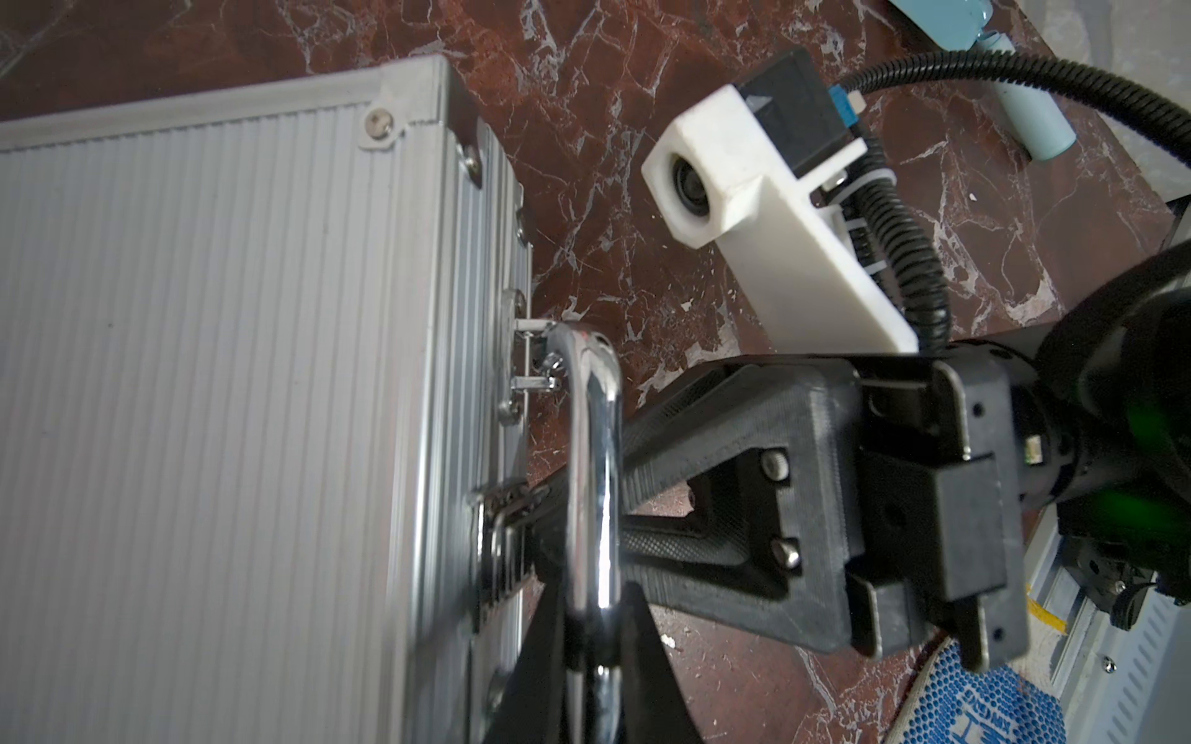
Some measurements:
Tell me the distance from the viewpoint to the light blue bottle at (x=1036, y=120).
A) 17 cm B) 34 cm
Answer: B
